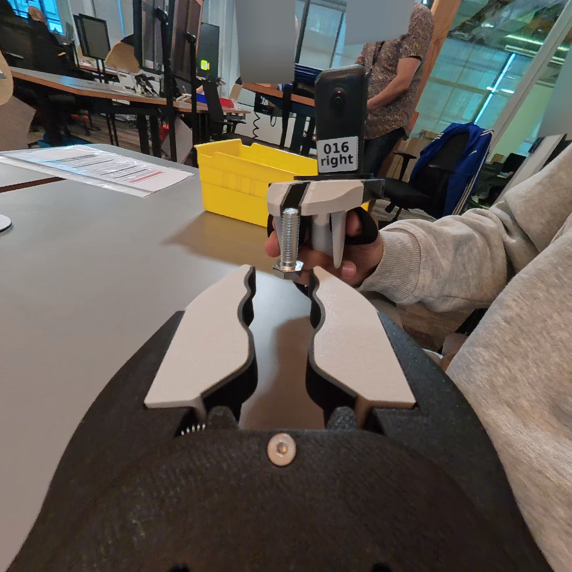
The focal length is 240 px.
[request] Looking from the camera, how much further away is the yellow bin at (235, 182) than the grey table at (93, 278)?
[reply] That's about 14.4 cm.
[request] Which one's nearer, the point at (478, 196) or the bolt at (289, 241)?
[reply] The closer one is the bolt at (289, 241).
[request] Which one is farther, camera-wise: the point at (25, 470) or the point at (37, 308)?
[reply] The point at (37, 308) sits farther back.
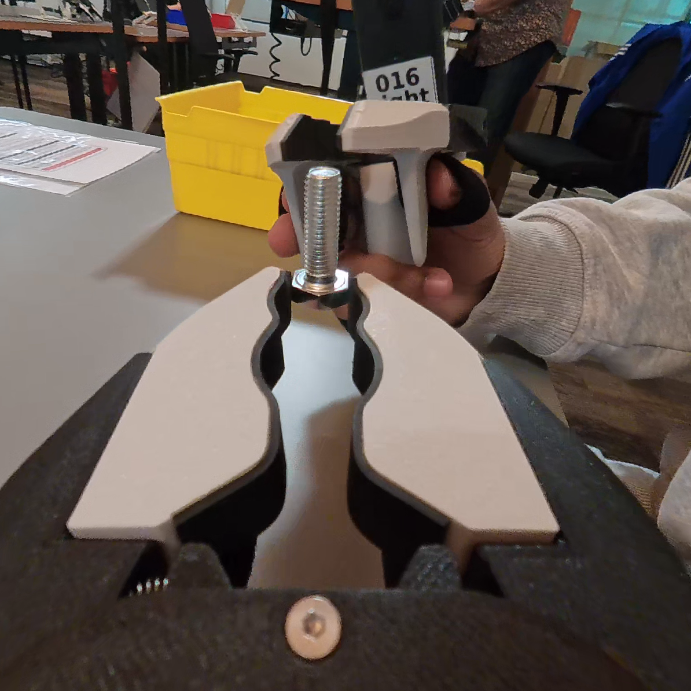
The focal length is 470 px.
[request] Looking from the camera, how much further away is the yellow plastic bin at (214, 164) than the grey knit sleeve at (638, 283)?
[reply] That's about 10.5 cm.
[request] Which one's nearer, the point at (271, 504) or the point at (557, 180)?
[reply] The closer one is the point at (271, 504).
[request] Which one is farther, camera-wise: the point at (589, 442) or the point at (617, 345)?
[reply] The point at (589, 442) sits farther back.
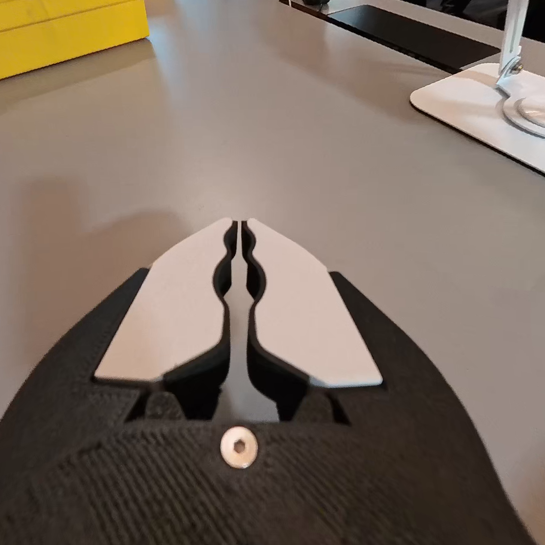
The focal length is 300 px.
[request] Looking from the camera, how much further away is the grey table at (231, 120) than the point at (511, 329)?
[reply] That's about 10.8 cm.
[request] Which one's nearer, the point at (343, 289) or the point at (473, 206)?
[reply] The closer one is the point at (343, 289).
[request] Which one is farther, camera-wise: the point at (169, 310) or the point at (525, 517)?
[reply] The point at (525, 517) sits farther back.
